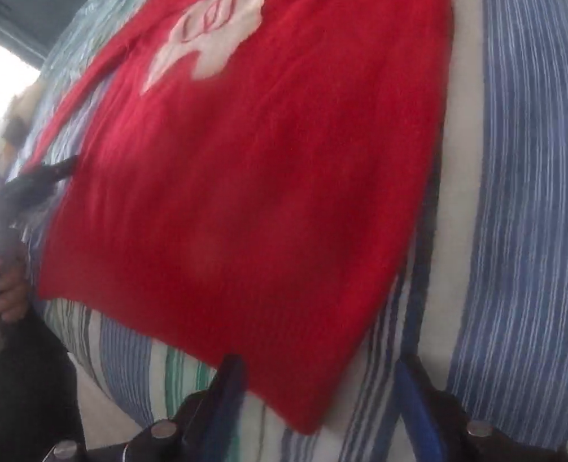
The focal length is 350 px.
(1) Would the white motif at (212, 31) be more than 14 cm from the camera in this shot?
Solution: Yep.
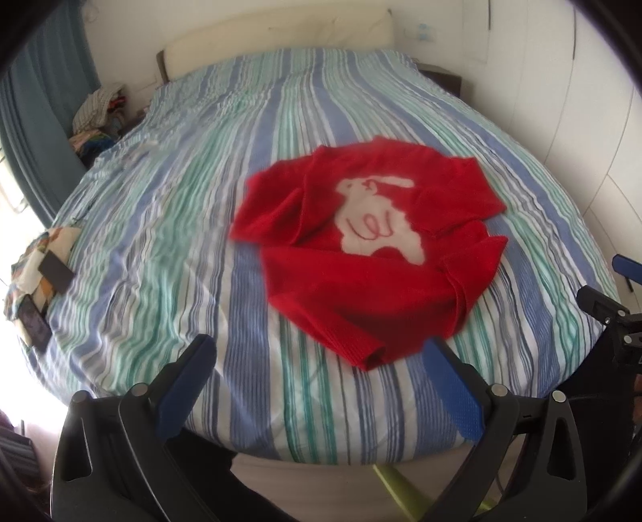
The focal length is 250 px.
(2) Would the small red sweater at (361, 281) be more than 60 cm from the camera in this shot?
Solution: Nope.
